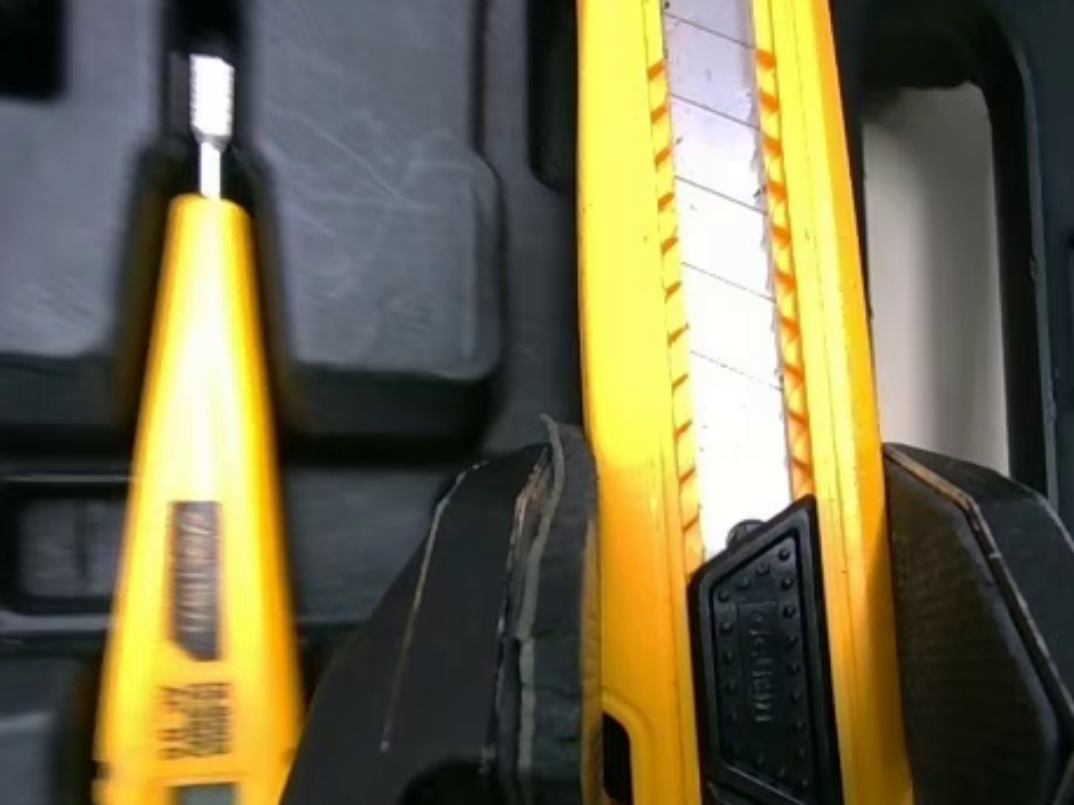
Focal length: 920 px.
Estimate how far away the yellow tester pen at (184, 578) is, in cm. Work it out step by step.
True size ≈ 1.5 cm
Opposite edges: (121, 571), (283, 591)
Size in the image = √((283 - 121)² + (591 - 571)²) = 163 px
Distance = focal length · true size / size in the image = 920 · 1.5 / 163 = 8.5 cm
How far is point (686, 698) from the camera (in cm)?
9.5
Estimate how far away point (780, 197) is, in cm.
10.5
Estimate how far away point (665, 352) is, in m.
0.101
